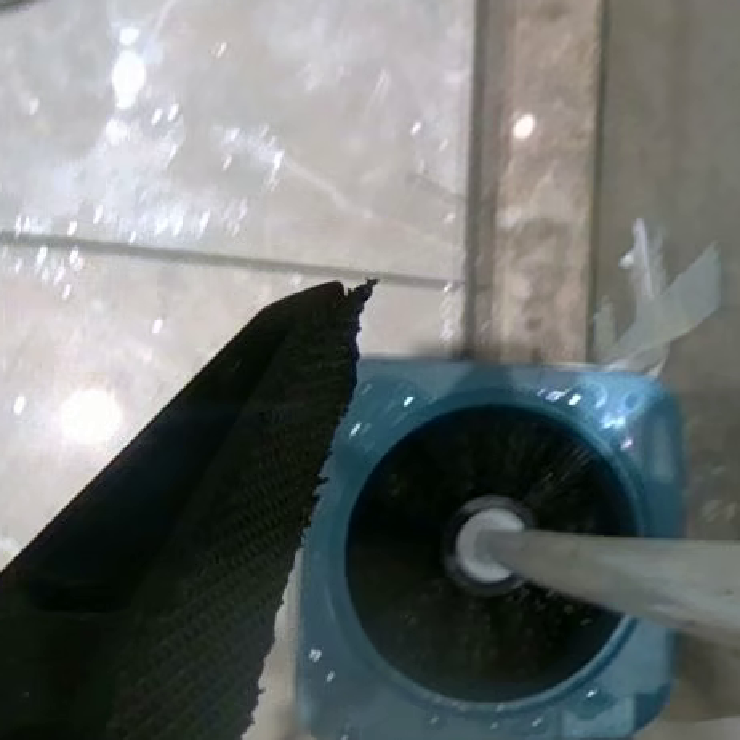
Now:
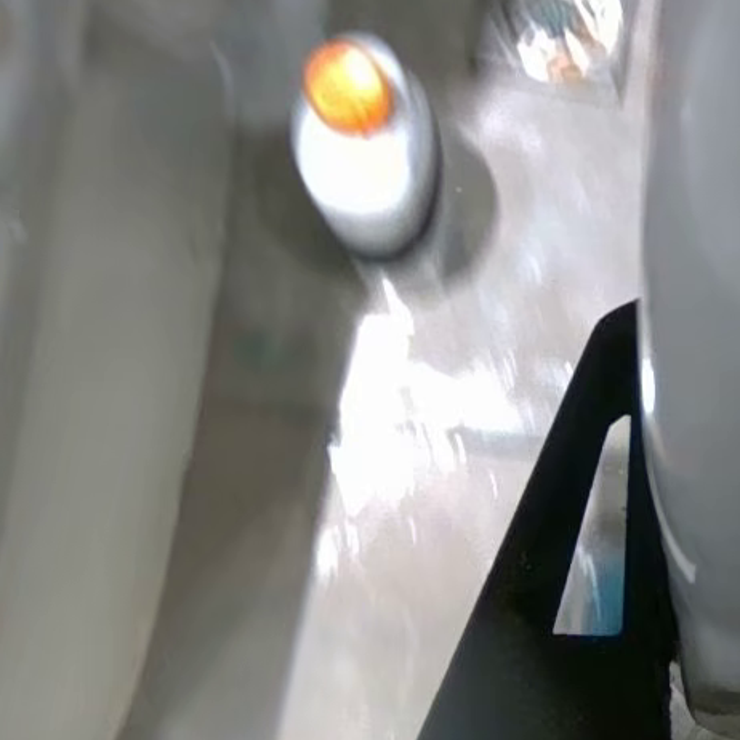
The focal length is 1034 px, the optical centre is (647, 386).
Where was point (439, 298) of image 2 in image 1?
[33, 4]
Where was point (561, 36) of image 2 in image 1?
out of view
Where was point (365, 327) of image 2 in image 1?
out of view
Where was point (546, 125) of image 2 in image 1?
out of view
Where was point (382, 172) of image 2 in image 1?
out of view
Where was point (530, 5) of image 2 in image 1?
out of view
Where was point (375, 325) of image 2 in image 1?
out of view
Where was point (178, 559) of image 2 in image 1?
out of view
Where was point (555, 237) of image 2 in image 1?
out of view
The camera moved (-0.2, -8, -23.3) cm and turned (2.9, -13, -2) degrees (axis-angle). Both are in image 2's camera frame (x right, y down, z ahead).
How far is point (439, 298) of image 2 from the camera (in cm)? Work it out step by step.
In image 1: (33, 4)
Lens distortion: small
Corrected for the turn = (33, 4) rotated by (-2.9, 13, 2) degrees = (335, 81)
Parallax in y = 81 − 298 = -217 px
Pixels from centre = 81 − 386 = -305 px
Depth = (focal length × move down − pixels from centre × move ahead) / parallax = (1034 × (-8) − (-305) × (-23.3)) / (-217) = (-8272 − 7106.5) / (-217) = -15378.5 / (-217) = 70.9 cm
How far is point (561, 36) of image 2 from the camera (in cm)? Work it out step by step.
In image 1: out of view, so can't triangulate
Depth ≈ 73.2 cm
